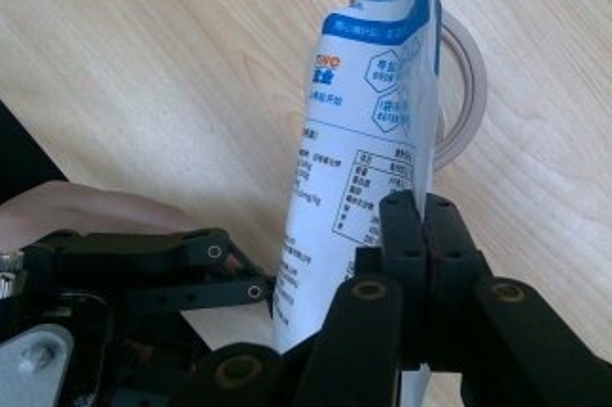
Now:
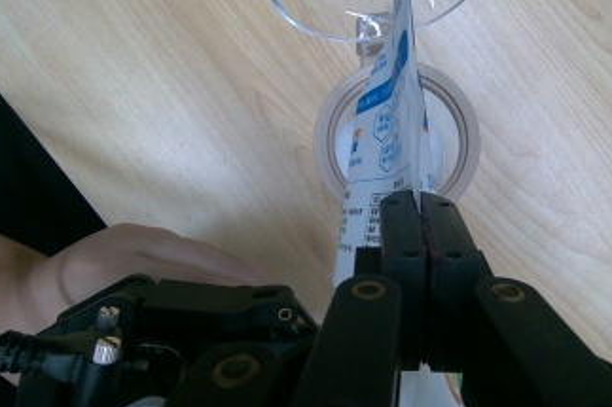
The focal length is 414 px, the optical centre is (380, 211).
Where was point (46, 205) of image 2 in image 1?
[20, 181]
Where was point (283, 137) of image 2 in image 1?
[273, 102]
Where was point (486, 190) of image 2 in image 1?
[490, 155]
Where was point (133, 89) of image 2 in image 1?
[112, 54]
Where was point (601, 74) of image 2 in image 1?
[610, 30]
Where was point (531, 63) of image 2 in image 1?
[535, 20]
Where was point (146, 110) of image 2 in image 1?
[127, 77]
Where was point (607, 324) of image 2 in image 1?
out of view
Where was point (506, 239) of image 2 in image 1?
[514, 207]
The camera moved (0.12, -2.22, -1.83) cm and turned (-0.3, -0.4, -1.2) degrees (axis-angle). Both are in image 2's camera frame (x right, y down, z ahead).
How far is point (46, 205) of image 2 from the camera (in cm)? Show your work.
In image 1: (20, 181)
Lens distortion: small
With the camera's turn undone = (20, 181) rotated by (0.3, 0.4, 1.2) degrees = (26, 172)
Shift in y = 172 − 205 = -33 px
Pixels from centre = 172 − 211 = -39 px
Depth = (focal length × move down − pixels from centre × move ahead) ÷ shift = (414 × (-2.22) − (-39) × (-1.83)) ÷ (-33) = (-919.08 − 71.37) ÷ (-33) = -990.45 ÷ (-33) = 30.0 cm
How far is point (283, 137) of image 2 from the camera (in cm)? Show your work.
In image 1: (273, 102)
Lens distortion: small
With the camera's turn undone = (273, 102) rotated by (0.3, 0.4, 1.2) degrees = (278, 98)
Shift in y = 98 − 137 = -39 px
Pixels from centre = 98 − 211 = -113 px
Depth = (focal length × move down − pixels from centre × move ahead) ÷ shift = (414 × (-2.22) − (-113) × (-1.83)) ÷ (-39) = (-919.08 − 206.79) ÷ (-39) = -1125.87 ÷ (-39) = 28.9 cm
